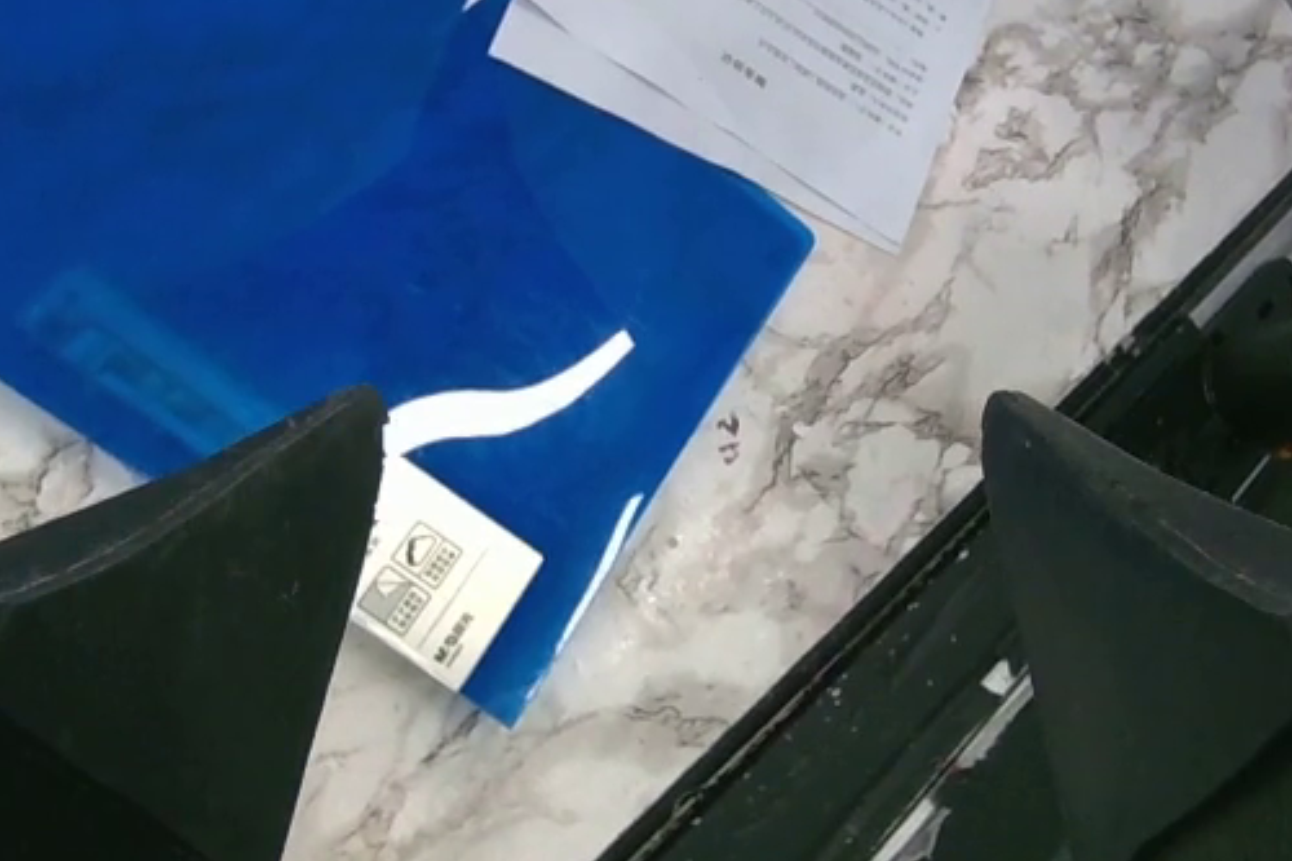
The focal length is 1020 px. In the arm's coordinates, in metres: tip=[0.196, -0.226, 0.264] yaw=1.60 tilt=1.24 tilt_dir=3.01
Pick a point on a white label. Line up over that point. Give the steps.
White label: at (445, 570)
Spot straight below the gripper: (429, 537)
Error right in the picture ≈ 0.007 m
Error up in the picture ≈ -0.010 m
Picture right, in the arm's axes = (cos(yaw), sin(yaw)) = (cos(1.60), sin(1.60)) = (-0.029, 1.000)
Picture up, in the arm's axes = (-sin(yaw), cos(yaw)) = (-1.000, -0.029)
Move = error right · picture right + error up · picture up = 0.007 · (-0.029, 1.000) + (-0.010) · (-1.000, -0.029) = (0.010, 0.007) m
Target = tip + move = (0.196, -0.226) + (0.010, 0.007) = (0.206, -0.219) m
Distance to move = √(0.010² + 0.007²) = 0.012 m
Lined up before moving (within 0.02 m)? 0.012 < 0.02, so yes
